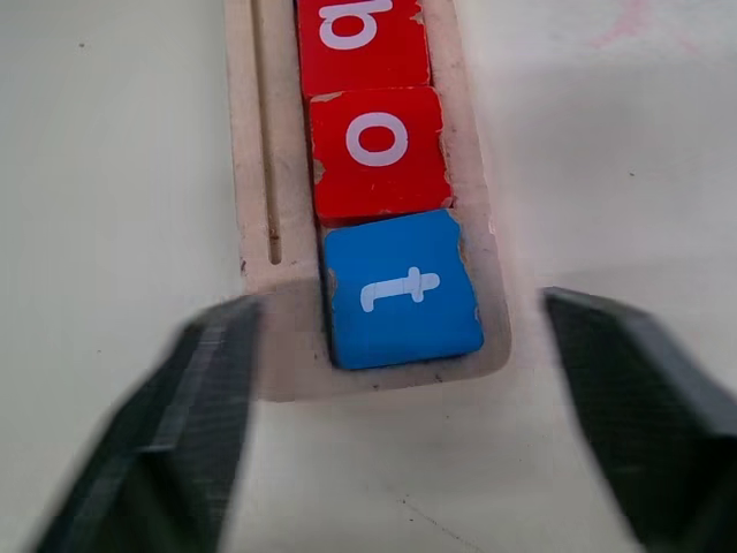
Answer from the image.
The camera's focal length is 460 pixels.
The camera sees pixel x=540, y=272 at a depth of 103 mm.
Relative to the camera, pixel x=586, y=199 sits at a depth of 107 mm.
Subtracting the depth of pixel x=485, y=416 from that of pixel x=192, y=50 gives 24 mm.
From the lens, pixel x=416, y=119 is about 105 mm away.
The distance between the lens and pixel x=633, y=23 is 117 mm.
Pixel x=635, y=205 and pixel x=416, y=119 sit about 56 mm from each other.
From the look of it, pixel x=635, y=205 is 107 mm from the camera.
